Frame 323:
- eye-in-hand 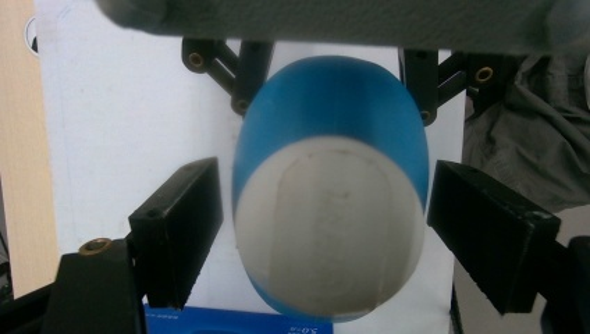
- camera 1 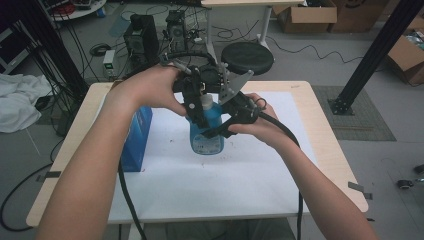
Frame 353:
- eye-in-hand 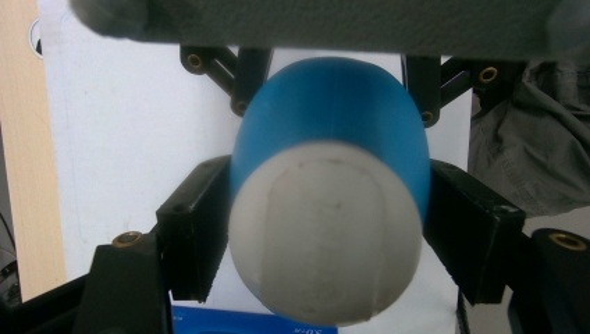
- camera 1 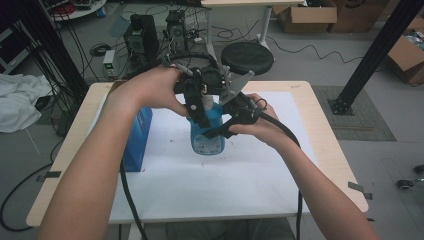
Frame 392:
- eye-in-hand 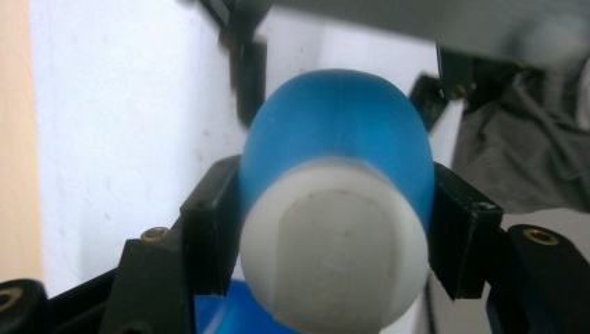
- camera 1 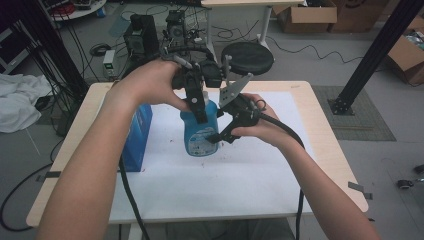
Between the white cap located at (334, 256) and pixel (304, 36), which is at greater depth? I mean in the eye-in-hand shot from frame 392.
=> Pixel (304, 36)
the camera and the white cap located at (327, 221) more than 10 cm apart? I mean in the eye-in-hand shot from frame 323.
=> No
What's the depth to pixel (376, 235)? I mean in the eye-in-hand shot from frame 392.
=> 6.3 cm
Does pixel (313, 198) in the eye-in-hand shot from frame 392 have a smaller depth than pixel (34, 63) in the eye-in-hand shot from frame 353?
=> Yes
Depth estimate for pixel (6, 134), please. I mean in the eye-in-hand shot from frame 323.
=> 40.1 cm
